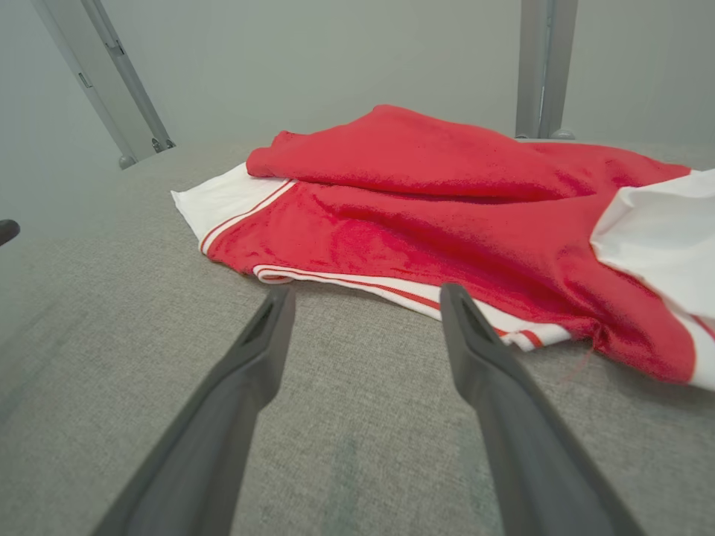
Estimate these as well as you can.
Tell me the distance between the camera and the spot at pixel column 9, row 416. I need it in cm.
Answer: It's about 20.8 cm away.
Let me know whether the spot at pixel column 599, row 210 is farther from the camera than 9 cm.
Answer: yes
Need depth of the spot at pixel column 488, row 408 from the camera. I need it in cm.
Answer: It's 7.5 cm away.
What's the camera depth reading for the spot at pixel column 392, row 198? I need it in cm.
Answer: The spot at pixel column 392, row 198 sits about 24.1 cm away.
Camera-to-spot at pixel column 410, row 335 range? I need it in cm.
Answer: It's 17.8 cm away.
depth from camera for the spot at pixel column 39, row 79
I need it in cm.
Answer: The camera is 83.2 cm from the spot at pixel column 39, row 79.
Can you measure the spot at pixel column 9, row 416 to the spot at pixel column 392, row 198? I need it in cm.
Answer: roughly 26.6 cm
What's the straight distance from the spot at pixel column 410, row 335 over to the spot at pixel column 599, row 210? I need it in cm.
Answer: Best guess: 11.0 cm.
